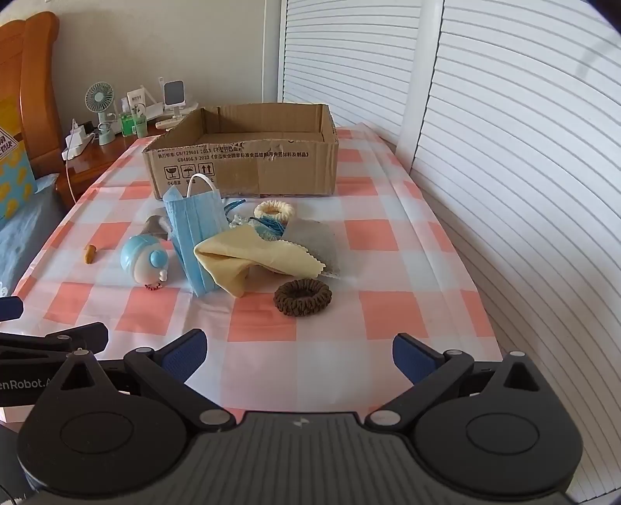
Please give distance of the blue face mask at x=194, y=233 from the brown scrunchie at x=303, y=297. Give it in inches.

Estimated: 4.2 inches.

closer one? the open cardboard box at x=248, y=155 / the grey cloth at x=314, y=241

The grey cloth is the nearer one.

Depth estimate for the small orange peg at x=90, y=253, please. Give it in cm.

It's roughly 28.3 centimetres from the lens.

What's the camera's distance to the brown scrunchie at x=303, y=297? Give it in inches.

It's roughly 9.8 inches from the lens.

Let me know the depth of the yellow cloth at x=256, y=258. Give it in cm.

Looks like 24.0 centimetres.

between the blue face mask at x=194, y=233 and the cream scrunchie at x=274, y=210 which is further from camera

the cream scrunchie

